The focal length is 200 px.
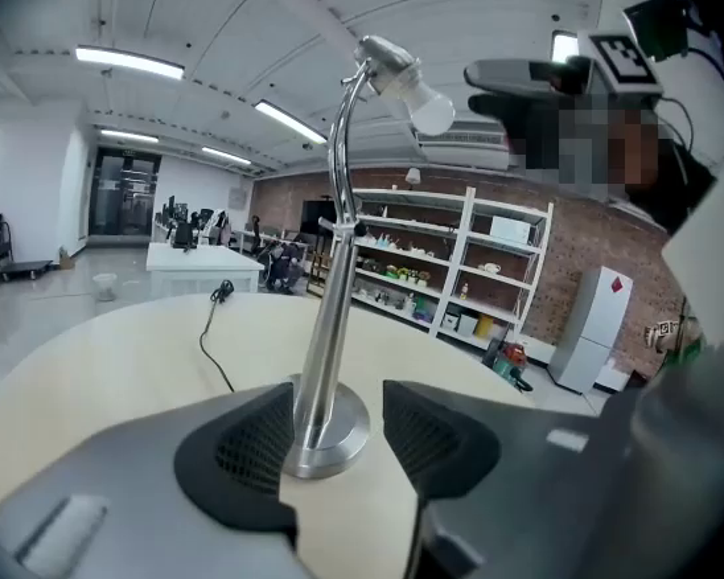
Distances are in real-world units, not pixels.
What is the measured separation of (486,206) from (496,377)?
2.521 meters

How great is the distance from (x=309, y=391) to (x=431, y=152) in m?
3.400

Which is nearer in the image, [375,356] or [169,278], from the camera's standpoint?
[375,356]

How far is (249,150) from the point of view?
12.877ft

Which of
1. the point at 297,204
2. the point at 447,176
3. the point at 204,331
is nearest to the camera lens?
the point at 204,331

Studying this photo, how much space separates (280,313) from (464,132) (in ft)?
9.790

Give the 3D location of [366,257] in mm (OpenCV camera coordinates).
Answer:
(90, -605, 3671)

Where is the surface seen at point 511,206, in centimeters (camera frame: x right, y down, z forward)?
(180.0, -95.9, 200.6)

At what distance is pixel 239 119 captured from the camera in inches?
98.14

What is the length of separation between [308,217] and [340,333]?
4317mm

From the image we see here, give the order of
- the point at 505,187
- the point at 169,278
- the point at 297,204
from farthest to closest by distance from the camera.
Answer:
the point at 297,204 → the point at 505,187 → the point at 169,278

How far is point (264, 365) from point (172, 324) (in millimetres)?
252

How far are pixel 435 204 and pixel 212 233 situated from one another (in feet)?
12.902

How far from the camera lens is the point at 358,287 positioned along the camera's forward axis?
11.540 ft

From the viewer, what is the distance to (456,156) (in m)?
2.485

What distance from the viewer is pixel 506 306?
264.8 centimetres

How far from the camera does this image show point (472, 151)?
87.13 inches

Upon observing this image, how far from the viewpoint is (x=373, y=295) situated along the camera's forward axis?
3258 millimetres

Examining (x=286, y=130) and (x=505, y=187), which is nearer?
(x=505, y=187)

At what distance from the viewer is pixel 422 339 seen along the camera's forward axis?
0.613 metres

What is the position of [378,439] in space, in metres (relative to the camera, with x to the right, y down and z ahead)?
(0.027, 0.202, 0.233)

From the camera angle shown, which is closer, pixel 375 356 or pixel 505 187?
pixel 375 356

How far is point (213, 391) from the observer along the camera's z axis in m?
0.220
